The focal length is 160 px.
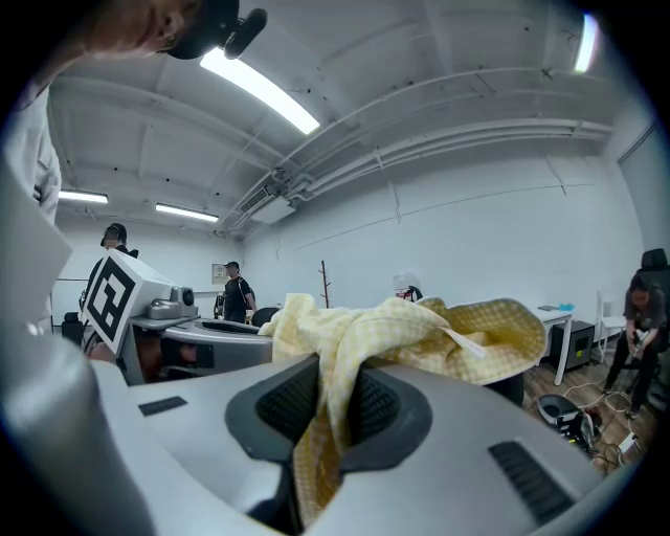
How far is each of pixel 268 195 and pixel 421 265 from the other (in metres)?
2.48

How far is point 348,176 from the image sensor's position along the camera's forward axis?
6.272ft

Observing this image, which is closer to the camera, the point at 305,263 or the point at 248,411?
the point at 248,411

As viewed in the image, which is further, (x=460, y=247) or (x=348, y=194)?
(x=348, y=194)

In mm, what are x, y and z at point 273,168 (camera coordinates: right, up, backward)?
(-800, 1380, -1773)

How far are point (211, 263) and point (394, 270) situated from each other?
4.31 m

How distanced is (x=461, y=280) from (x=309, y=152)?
278.4 cm

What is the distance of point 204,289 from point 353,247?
378.9 cm

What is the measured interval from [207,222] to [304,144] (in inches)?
125.49

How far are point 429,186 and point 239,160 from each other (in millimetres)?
2872

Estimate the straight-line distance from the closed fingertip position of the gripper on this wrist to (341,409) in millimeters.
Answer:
43

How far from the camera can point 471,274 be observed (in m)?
1.47

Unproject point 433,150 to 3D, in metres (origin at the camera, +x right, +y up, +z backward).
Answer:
(1.137, 1.420, -1.375)

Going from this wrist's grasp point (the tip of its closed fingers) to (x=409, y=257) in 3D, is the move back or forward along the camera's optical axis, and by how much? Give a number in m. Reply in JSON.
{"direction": "forward", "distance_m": 1.766}

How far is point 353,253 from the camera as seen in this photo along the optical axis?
231.4 cm

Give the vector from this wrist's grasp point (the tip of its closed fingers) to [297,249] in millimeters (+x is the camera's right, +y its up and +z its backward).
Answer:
(-707, 511, -2875)

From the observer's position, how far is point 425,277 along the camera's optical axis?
1.76 m

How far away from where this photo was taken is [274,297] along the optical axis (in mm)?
3294

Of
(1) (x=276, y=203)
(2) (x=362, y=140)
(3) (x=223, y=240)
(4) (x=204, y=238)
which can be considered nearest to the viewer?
(2) (x=362, y=140)

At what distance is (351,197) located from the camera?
7.759 ft

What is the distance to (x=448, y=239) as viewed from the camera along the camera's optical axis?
161.8cm

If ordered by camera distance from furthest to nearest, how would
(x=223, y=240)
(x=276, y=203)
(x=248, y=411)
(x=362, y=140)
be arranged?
(x=223, y=240) > (x=276, y=203) > (x=362, y=140) > (x=248, y=411)

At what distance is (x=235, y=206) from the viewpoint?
2480mm

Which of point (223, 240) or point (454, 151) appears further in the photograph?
point (223, 240)

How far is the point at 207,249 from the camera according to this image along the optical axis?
348.7cm

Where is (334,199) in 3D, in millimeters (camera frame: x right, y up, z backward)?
(-9, 1257, -2541)

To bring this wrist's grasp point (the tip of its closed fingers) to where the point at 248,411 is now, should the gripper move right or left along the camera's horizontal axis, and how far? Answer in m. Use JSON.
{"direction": "left", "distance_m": 0.042}
